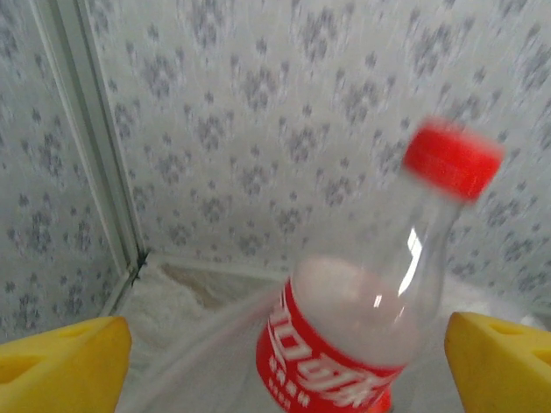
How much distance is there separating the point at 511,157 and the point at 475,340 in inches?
16.63

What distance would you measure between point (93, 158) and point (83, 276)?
16.5 centimetres

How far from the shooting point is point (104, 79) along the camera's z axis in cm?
40.1

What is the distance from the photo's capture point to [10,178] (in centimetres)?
32.8

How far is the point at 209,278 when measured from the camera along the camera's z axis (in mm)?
544

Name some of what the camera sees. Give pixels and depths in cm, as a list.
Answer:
- red-capped bottle (347, 346): 13.4 cm

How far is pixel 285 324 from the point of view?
0.486 ft

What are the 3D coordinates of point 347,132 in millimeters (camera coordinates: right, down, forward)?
(87, -90, 415)

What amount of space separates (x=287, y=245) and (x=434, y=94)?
0.985 ft

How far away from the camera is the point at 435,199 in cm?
11.8

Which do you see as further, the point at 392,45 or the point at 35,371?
the point at 392,45

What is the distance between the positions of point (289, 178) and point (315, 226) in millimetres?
95

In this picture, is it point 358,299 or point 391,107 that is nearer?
point 358,299

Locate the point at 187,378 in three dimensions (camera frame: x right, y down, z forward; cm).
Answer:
(-11.0, 21.4, 42.7)

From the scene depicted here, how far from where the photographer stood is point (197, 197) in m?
0.506

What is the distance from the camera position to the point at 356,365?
135mm

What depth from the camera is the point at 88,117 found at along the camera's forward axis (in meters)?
0.408
